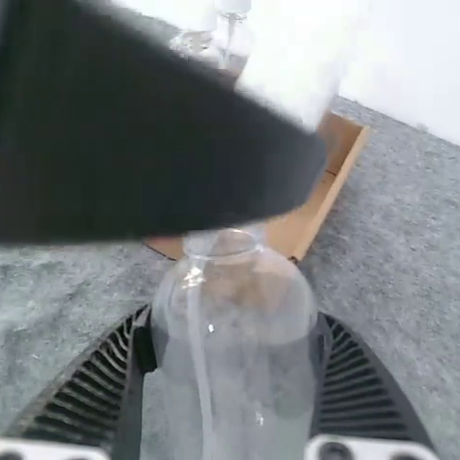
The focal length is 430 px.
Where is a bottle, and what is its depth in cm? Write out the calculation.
Pixel: (236, 313)
Opposite edges: (154, 343), (315, 343)
Apparent span = 315 - 154 = 161 px
Real span ≈ 4.3 cm
Distance from the camera = focal length * real span / apparent span = 430 * 4.3 / 161 = 11.5 cm
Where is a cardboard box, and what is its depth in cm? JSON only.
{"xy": [340, 131], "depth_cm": 36.4}
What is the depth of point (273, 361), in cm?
11.0
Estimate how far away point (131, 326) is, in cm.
11.9
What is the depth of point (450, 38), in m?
0.442
